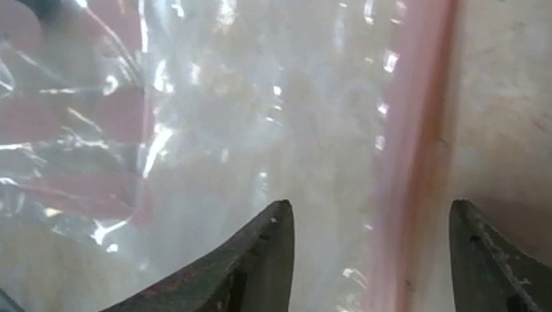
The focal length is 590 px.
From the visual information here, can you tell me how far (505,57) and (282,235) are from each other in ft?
0.22

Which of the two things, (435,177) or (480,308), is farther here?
(435,177)

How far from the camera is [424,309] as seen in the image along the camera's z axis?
0.16 metres

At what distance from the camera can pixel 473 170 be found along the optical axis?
0.14 metres

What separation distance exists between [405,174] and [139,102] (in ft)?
0.50

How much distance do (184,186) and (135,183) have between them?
0.04 meters

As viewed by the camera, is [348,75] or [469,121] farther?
[348,75]

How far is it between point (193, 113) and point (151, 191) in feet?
0.17

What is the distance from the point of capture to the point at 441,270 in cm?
15.5

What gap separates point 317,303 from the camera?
0.20 m

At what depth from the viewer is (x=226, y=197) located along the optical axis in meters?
0.23

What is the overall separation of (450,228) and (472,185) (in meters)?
0.01

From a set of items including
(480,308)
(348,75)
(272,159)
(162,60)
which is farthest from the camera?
(162,60)

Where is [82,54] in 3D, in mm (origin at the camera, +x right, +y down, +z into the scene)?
(-93, -51, 311)

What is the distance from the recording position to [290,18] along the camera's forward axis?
0.624 feet

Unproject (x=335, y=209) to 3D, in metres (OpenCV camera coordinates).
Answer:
(0.019, 0.017, 0.185)

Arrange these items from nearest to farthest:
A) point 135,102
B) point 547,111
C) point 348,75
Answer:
point 547,111, point 348,75, point 135,102

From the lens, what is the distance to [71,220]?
0.35 m

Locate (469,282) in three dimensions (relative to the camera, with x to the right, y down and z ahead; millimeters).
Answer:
(39, 25, 113)

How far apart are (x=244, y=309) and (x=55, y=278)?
1.045 feet

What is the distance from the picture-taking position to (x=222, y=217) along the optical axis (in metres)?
0.23

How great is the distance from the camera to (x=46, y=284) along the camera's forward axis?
39.6cm

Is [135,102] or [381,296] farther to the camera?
[135,102]
